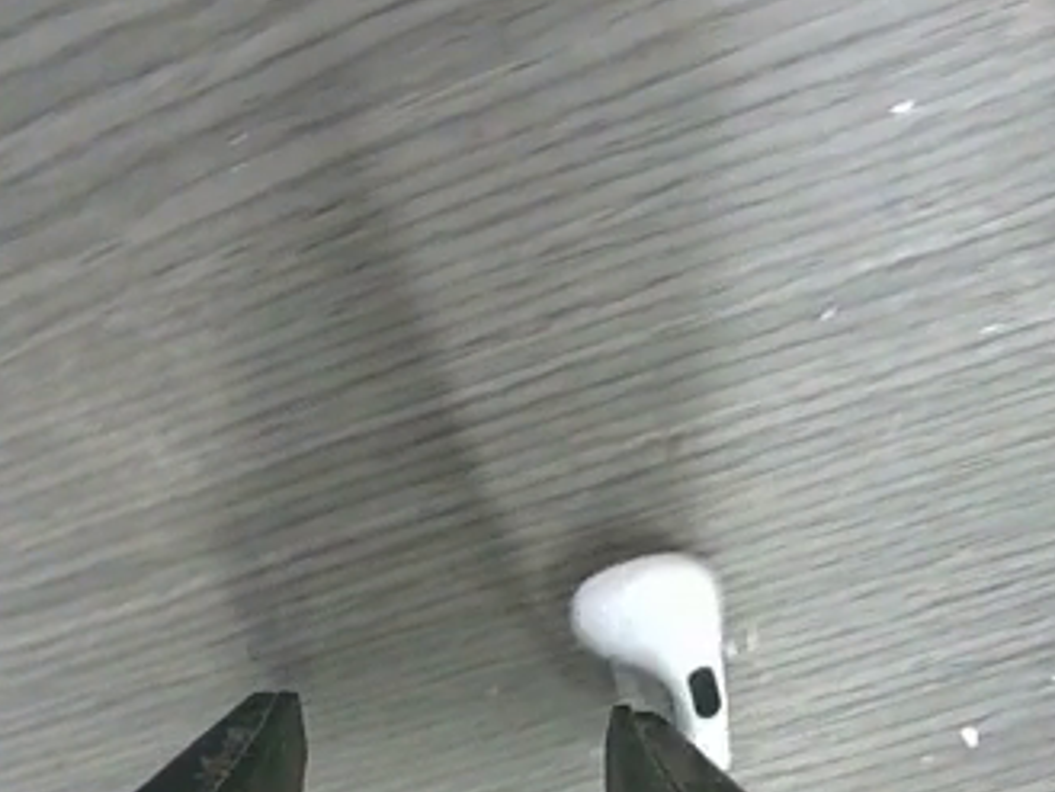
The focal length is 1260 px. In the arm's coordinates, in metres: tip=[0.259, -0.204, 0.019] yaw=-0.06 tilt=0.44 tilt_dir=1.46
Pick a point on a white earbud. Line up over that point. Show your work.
White earbud: at (646, 610)
Going straight down, the gripper lands at: (445, 698)
Error right in the image: about 0.023 m
Error up in the image: about 0.014 m
Image right, in the arm's axes = (cos(yaw), sin(yaw)) = (cos(-0.06), sin(-0.06)) = (0.998, -0.060)
Image up, in the arm's axes = (-sin(yaw), cos(yaw)) = (0.060, 0.998)
Move = error right * image right + error up * image up = 0.023 * (0.998, -0.060) + 0.014 * (0.060, 0.998) = (0.024, 0.013) m
Goal = tip + move = (0.259, -0.204) + (0.024, 0.013) = (0.283, -0.191) m
Distance to move = sqrt(0.024^2 + 0.013^2) = 0.027 m
Lined up already (within 0.02 m)? 0.027 >= 0.02, so no
